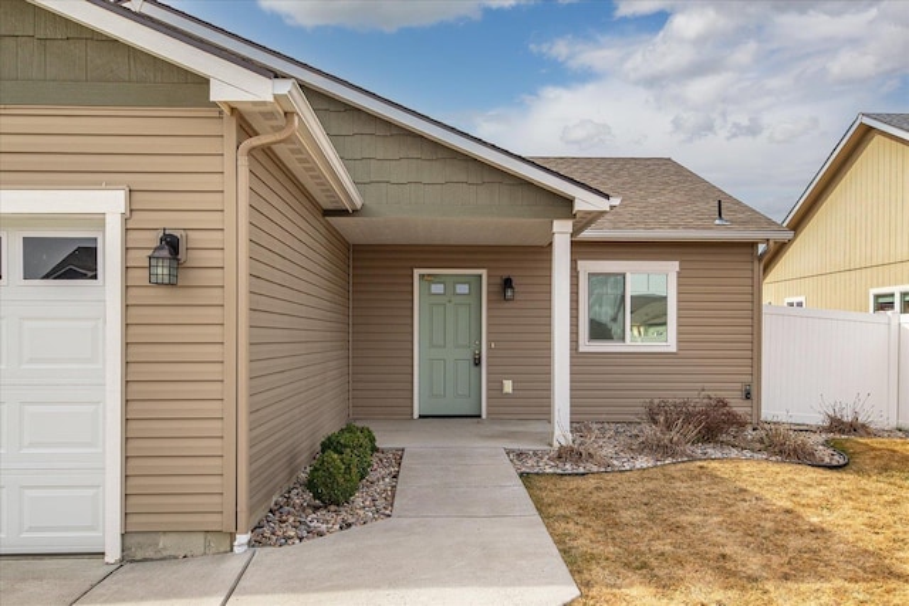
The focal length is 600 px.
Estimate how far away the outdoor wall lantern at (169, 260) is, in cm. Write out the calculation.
Opposite edges: (165, 228), (165, 285)
Actual size ~ 33.7 cm
Size in the image = 285 - 228 = 57 px
Depth = focal length * actual size / size in the image = 600 * 33.7 / 57 = 354.7 cm
